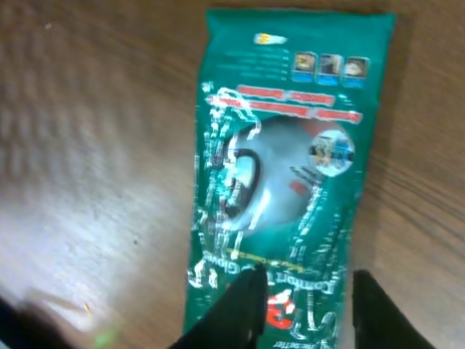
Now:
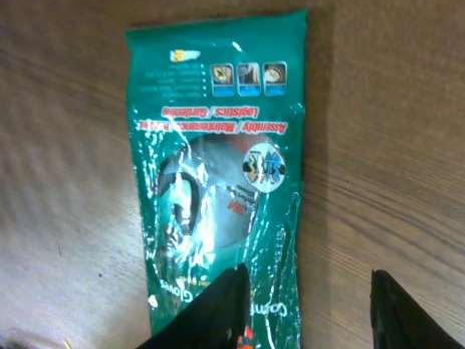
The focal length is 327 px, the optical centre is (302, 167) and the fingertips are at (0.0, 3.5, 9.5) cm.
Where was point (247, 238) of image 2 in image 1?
[304, 217]
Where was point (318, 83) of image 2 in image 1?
[390, 82]
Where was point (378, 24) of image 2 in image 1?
[454, 36]
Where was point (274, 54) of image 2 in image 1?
[359, 50]
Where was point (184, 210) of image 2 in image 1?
[242, 185]
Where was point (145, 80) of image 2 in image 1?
[223, 58]
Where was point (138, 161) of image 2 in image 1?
[200, 133]
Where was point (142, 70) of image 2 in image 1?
[222, 48]
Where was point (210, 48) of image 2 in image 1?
[296, 36]
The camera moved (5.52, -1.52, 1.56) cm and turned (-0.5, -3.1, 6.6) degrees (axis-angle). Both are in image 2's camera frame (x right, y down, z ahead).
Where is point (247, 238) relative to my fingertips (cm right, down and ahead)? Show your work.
Same point in image 1: (304, 217)
Lens distortion: small
Corrected for the turn = (304, 217) rotated by (0.5, 3.1, -6.6) degrees = (327, 213)
Shift in x = 327 − 247 = 80 px
Pixels from centre = 327 − 302 = 25 px
Depth = (focal length × move right − pixels from centre × move ahead) / shift = (327 × 5.52 − 25 × 1.56) / 80 = (1805.04 − 39) / 80 = 1766.04 / 80 = 22.1 cm
Right of the camera = (x − centre x) × depth / focal length = (247 − 302) × 22.1 / 327 = -3.7 cm
Down from the camera = (y − centre y) × depth / focal length = (238 − 167) × 22.1 / 327 = 4.8 cm
Offset = (right, down, depth) − fingertips = (-3.7, 4.8, 22.1) − (0.0, 3.5, 9.5) = (-3.7, 1.3, 12.6) cm
Between the fingers? no
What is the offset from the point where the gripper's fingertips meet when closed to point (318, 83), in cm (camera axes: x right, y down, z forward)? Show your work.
Same point in image 1: (390, 82)
Lens distortion: small
Corrected for the turn = (390, 82) rotated by (0.5, 3.1, -6.6) degrees = (399, 67)
Shift in x = 399 − 318 = 81 px
Pixels from centre = 399 − 302 = 97 px
Depth = (focal length × move right − pixels from centre × move ahead) / shift = (327 × 5.52 − 97 × 1.56) / 81 = (1805.04 − 151.32) / 81 = 1653.72 / 81 = 20.4 cm
Right of the camera = (x − centre x) × depth / focal length = (318 − 302) × 20.4 / 327 = 1.0 cm
Down from the camera = (y − centre y) × depth / focal length = (83 − 167) × 20.4 / 327 = -5.2 cm
Offset = (right, down, depth) − fingertips = (1.0, -5.2, 20.4) − (0.0, 3.5, 9.5) = (1.0, -8.7, 10.9) cm
Between the fingers? no
